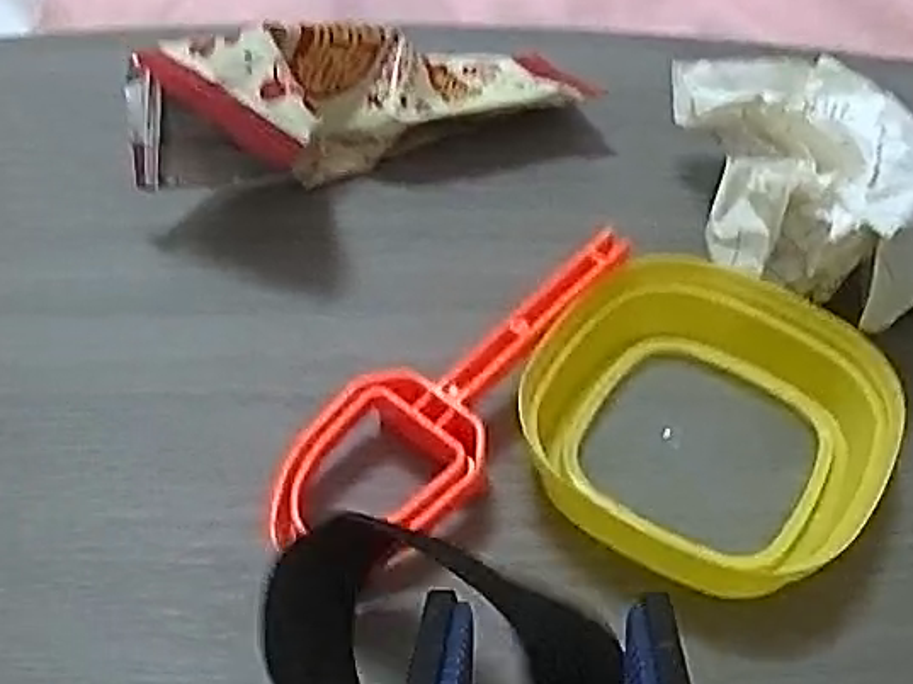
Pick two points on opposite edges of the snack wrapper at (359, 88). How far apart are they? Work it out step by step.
Actual size ≈ 3.7 cm
Opposite edges: (359, 25), (361, 173)
Size in pixels = √((361 − 359)² + (173 − 25)²) = 148 px
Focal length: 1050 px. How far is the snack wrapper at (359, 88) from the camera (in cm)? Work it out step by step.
Distance from the camera = focal length × actual size / size in pixels = 1050 × 3.7 / 148 = 26.2 cm
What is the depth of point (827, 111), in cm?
24.2
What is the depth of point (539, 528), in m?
0.199
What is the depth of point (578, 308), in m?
0.213
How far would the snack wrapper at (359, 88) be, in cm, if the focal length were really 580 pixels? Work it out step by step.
Distance from the camera = focal length × actual size / size in pixels = 580 × 3.7 / 148 = 14.5 cm
